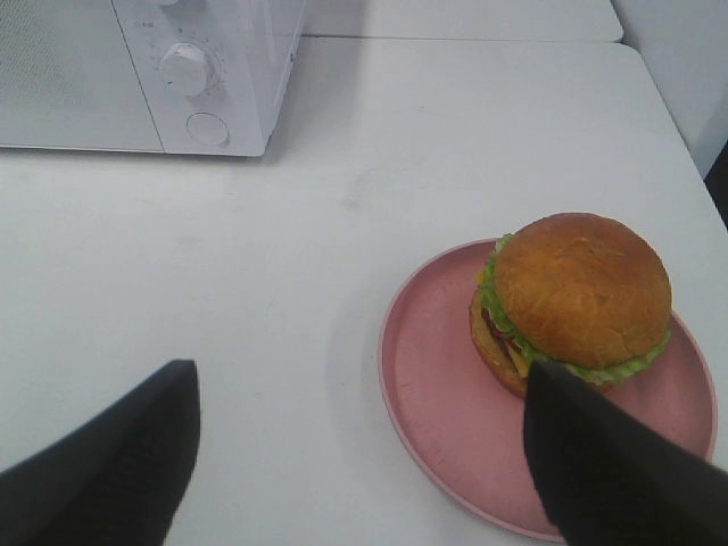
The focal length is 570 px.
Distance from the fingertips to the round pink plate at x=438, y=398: 0.26 m.
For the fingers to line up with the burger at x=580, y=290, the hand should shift 0.12 m to the right.
